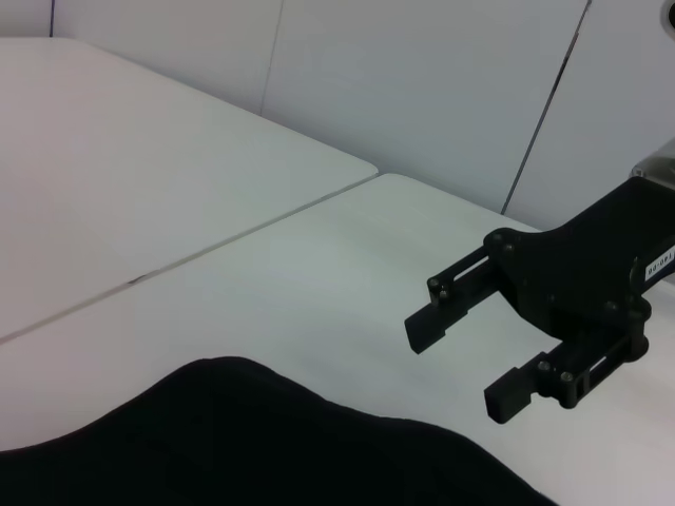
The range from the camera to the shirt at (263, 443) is 33.6 cm.
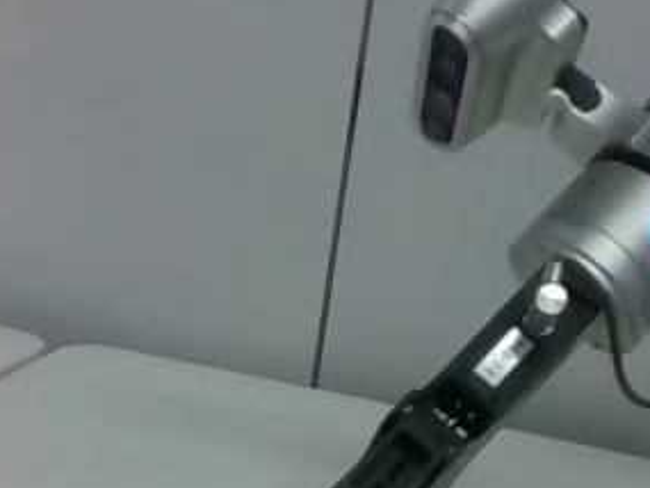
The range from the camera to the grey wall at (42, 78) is 88.5 cm.
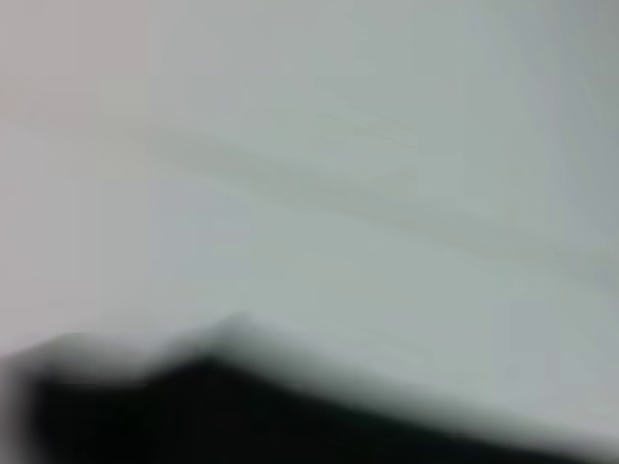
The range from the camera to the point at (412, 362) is 38.6 cm.
